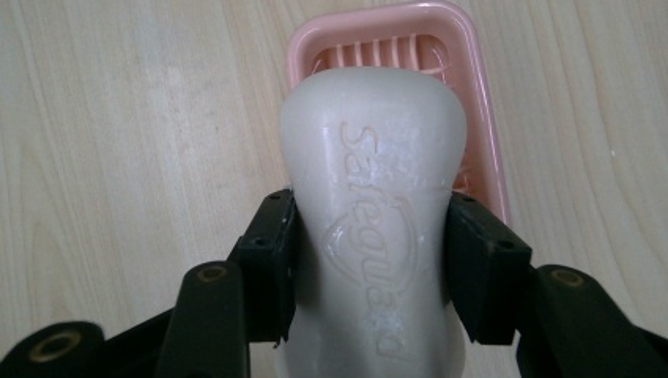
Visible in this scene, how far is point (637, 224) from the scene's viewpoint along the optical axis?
17.5 cm

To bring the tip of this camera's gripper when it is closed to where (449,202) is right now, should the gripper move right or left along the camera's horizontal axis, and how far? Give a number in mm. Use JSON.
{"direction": "right", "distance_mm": 18}

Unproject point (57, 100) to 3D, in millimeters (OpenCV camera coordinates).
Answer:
(-147, -47, 181)

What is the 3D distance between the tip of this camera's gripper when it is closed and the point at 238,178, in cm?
8.9

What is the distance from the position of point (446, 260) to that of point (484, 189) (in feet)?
0.275

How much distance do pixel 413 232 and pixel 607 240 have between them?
0.543 feet

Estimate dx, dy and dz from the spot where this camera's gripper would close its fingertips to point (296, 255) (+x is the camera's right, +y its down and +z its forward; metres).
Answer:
(-0.017, 0.009, -0.035)

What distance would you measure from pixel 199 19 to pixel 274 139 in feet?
0.252

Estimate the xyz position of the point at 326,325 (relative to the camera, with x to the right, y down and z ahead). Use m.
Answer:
(-0.001, 0.028, 0.069)

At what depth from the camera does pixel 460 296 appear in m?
0.072

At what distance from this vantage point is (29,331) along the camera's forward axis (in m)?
0.176

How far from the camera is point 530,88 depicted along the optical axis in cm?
17.9

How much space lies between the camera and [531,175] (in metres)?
0.178

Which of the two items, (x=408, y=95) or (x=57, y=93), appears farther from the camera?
(x=57, y=93)

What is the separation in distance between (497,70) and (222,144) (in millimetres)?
149

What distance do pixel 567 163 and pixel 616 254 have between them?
5.3 cm

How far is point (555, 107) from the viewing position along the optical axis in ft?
0.585

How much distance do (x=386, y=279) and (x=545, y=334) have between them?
0.089 ft

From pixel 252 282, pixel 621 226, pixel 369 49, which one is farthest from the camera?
pixel 621 226

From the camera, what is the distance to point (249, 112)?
0.180 meters

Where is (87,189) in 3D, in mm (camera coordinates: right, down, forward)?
(-129, 1, 179)

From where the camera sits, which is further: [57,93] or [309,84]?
[57,93]

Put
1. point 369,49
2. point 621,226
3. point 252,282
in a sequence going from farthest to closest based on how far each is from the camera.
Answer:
point 621,226 > point 369,49 > point 252,282

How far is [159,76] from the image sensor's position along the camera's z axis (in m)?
0.181

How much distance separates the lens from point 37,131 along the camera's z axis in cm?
18.0

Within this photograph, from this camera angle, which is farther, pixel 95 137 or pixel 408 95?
pixel 95 137

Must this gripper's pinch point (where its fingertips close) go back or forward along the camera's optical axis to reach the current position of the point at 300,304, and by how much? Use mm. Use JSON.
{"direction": "back", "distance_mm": 36}
